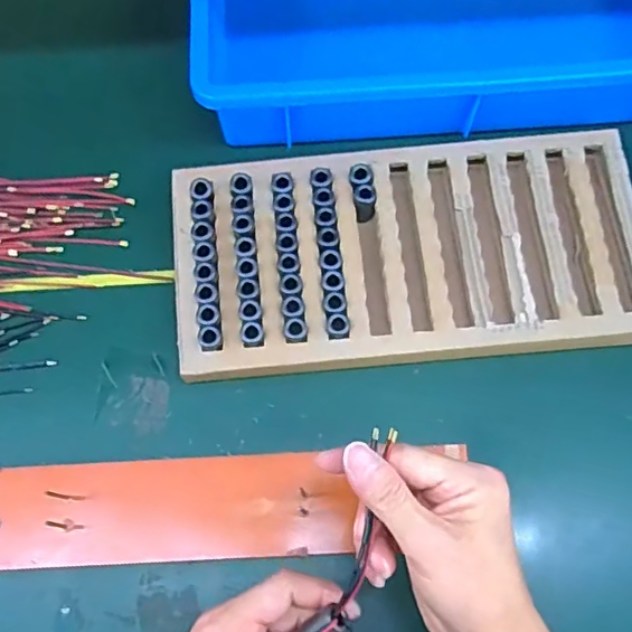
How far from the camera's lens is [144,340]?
49.1 centimetres

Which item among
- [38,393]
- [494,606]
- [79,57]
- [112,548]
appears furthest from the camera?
[79,57]

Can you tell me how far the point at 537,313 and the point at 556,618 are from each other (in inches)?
8.53

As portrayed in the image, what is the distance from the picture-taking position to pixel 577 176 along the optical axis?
0.51 meters

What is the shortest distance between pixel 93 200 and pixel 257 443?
0.25 metres

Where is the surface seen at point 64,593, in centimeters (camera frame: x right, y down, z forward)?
(-17.6, 19.5, 41.8)

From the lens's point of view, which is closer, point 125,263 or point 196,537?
point 196,537

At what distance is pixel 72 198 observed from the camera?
536mm

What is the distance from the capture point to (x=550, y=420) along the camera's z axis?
45.9 centimetres

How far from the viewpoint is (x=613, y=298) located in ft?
1.55

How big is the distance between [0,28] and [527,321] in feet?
2.13

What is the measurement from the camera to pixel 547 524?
1.440 feet

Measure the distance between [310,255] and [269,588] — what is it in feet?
0.81

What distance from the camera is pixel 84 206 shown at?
1.760 ft

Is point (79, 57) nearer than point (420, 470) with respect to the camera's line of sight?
No

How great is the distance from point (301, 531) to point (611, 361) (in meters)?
0.26

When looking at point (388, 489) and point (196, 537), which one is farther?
point (196, 537)

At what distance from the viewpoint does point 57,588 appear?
41.8 centimetres

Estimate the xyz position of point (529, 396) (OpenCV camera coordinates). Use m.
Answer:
(0.158, 0.062, 0.462)

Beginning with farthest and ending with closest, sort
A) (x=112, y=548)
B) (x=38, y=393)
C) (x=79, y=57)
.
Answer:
(x=79, y=57), (x=38, y=393), (x=112, y=548)

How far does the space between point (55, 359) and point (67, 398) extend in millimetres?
34

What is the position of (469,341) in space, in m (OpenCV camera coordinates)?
(0.112, 0.022, 0.461)

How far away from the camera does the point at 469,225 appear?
50.0 cm
